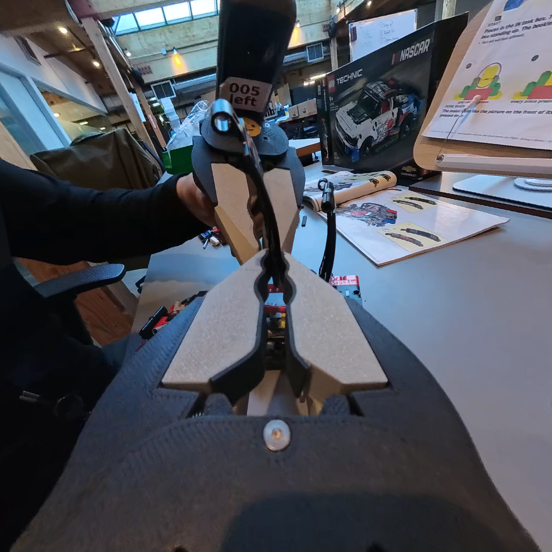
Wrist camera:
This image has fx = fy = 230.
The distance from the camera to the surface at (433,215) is 15.2 inches.
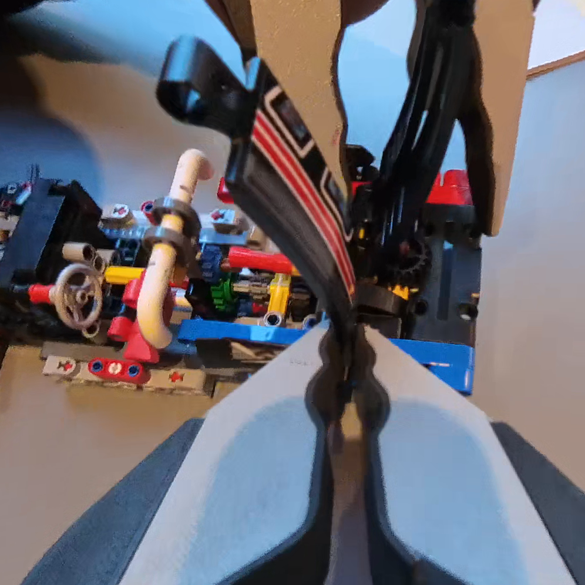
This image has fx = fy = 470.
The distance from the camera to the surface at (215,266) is 7.5 inches.
